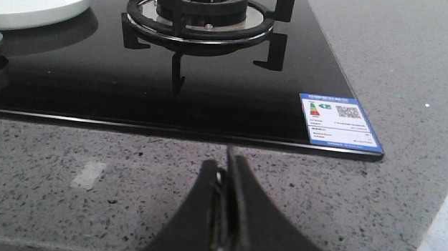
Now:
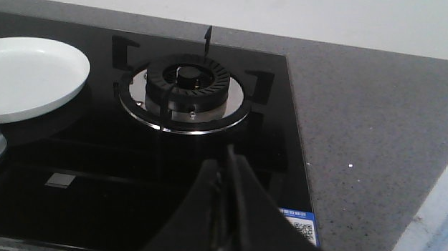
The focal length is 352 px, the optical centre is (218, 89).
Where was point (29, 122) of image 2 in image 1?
[30, 32]
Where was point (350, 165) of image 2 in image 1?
[391, 70]
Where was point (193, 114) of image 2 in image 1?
[209, 26]
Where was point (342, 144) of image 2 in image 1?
[378, 56]
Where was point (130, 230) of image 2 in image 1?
[145, 109]
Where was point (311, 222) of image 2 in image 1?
[355, 105]
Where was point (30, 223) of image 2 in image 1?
[27, 102]
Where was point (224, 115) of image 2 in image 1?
[244, 28]
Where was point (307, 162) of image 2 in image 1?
[341, 68]
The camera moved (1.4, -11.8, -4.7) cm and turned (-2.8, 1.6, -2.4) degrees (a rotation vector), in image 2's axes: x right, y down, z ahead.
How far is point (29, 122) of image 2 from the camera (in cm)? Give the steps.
Same point in image 1: (30, 32)
Lens distortion: small
With the camera's turn undone = (30, 32) rotated by (2.8, -1.6, 2.4) degrees = (18, 5)
Parallax in y = 5 - 122 = -117 px
Pixels from centre = 5 - 89 = -84 px
Depth = (focal length * move down - pixels from centre * move ahead) / parallax = (352 * (-11.8) - (-84) * (-4.7)) / (-117) = (-4153.6 - 394.8) / (-117) = -4548.4 / (-117) = 38.9 cm
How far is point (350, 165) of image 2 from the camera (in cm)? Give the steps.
Same point in image 1: (391, 70)
Lens distortion: small
With the camera's turn undone = (391, 70) rotated by (2.8, -1.6, 2.4) degrees = (380, 60)
Parallax in y = 60 - 165 = -105 px
Pixels from centre = 60 - 89 = -29 px
Depth = (focal length * move down - pixels from centre * move ahead) / parallax = (352 * (-11.8) - (-29) * (-4.7)) / (-105) = (-4153.6 - 136.3) / (-105) = -4289.9 / (-105) = 40.9 cm
